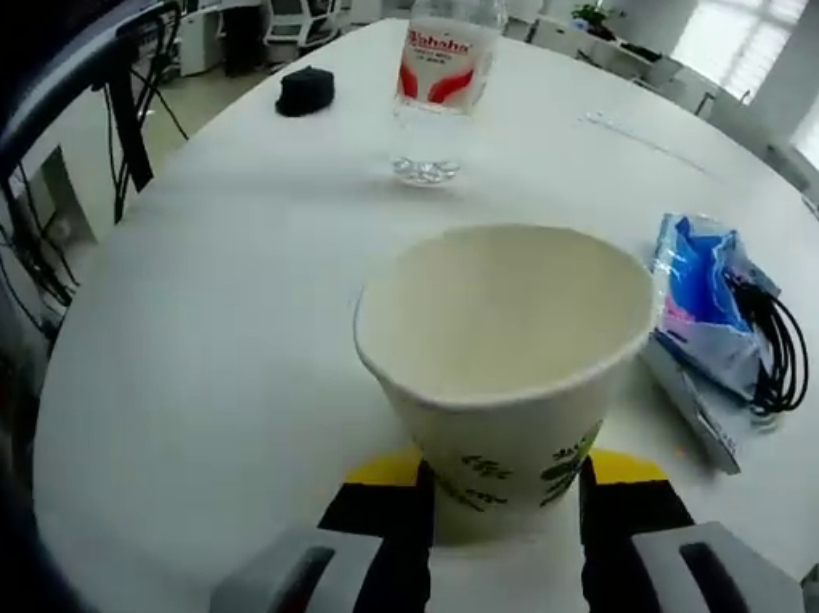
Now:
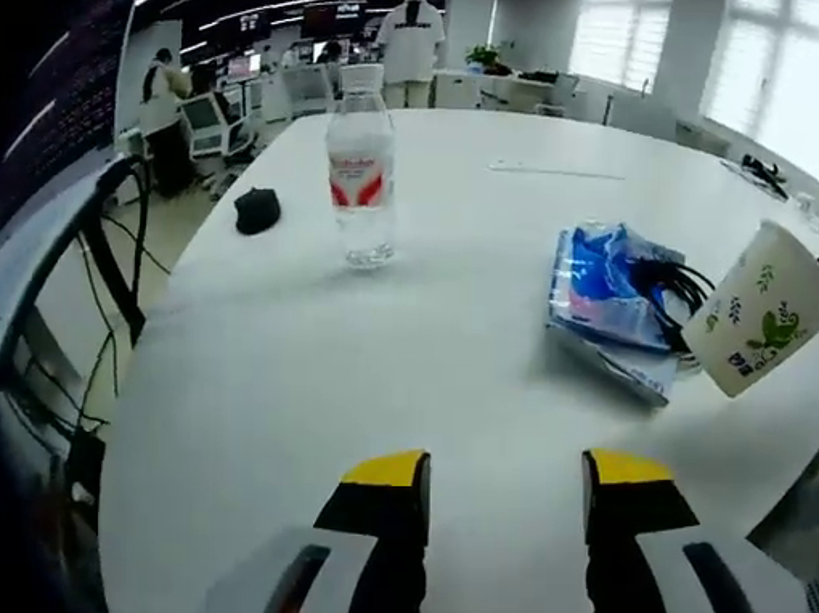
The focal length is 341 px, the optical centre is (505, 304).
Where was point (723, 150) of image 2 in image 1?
[803, 186]
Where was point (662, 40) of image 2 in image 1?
[774, 59]
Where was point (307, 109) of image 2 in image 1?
[397, 16]
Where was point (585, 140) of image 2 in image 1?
[684, 126]
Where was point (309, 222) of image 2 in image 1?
[362, 116]
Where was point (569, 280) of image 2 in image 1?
[668, 278]
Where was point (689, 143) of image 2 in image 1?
[775, 167]
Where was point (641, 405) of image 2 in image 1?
[706, 463]
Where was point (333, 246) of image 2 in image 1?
[383, 149]
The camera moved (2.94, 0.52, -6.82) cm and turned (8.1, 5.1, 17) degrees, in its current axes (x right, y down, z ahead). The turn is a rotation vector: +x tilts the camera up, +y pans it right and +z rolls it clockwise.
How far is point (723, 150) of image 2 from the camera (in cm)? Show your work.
In image 1: (803, 186)
Lens distortion: too large to triangulate
Estimated depth ~ 209.7 cm
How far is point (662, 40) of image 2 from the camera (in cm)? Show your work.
In image 1: (774, 59)
Lens distortion: too large to triangulate
Estimated depth ~ 239.9 cm
